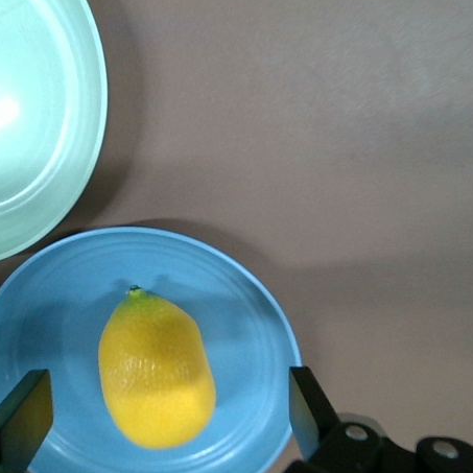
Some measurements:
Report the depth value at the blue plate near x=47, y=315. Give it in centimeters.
Relative to the camera, the blue plate near x=47, y=315 sits at a depth of 25.4 cm.
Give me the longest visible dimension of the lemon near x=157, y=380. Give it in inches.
A ruler laid along the lemon near x=157, y=380 would read about 3.4 in.
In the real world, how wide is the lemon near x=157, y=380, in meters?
A gripper closing on the lemon near x=157, y=380 needs an opening of about 0.057 m.
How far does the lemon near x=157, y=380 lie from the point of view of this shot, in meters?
The distance from the camera to the lemon near x=157, y=380 is 0.199 m.
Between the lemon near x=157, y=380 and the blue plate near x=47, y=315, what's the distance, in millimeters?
The distance from the lemon near x=157, y=380 to the blue plate near x=47, y=315 is 94 mm.
